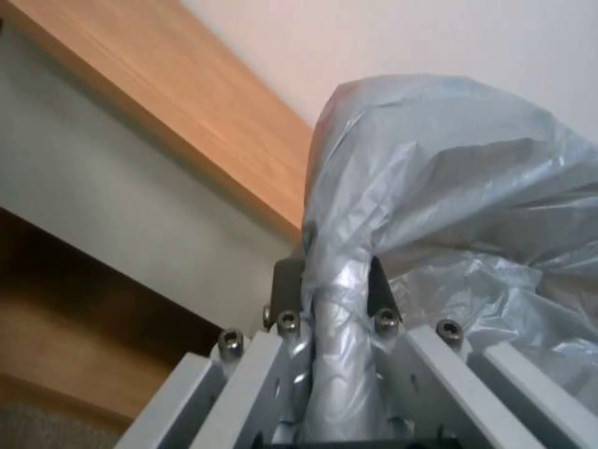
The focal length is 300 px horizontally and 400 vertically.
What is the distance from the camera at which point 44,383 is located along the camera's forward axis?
43.1cm

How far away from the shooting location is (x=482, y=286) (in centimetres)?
17.5

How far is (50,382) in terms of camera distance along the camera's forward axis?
436 mm

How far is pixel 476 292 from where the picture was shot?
176 mm

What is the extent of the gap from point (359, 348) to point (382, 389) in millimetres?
13

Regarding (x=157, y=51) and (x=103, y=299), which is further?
(x=103, y=299)

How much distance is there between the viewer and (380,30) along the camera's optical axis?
57.8 cm

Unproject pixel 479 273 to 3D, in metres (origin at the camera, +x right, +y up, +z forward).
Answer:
(0.105, -0.020, 0.174)

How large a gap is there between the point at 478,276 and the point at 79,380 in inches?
21.58

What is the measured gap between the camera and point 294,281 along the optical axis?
124 mm

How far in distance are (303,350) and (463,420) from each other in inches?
1.93

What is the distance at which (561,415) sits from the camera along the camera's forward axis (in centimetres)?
6.6

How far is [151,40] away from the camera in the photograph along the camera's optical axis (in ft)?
1.17

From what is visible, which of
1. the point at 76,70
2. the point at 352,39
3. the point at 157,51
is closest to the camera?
the point at 76,70

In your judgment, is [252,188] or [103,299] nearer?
[252,188]

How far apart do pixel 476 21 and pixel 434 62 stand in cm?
9.1

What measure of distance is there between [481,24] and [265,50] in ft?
1.40

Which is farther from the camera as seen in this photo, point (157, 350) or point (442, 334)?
point (157, 350)

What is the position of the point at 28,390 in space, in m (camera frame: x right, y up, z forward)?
(-0.389, -0.177, 0.430)

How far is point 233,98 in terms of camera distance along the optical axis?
16.77 inches

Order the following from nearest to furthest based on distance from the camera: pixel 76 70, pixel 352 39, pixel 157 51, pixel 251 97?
pixel 76 70, pixel 157 51, pixel 251 97, pixel 352 39

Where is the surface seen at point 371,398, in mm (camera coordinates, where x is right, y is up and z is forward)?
(23, -41, 96)

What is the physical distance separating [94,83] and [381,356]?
0.916ft
